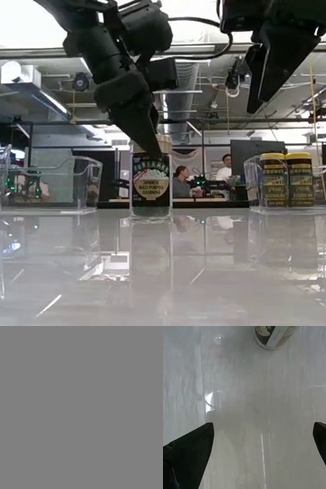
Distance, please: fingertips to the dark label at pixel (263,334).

~15.6 cm.

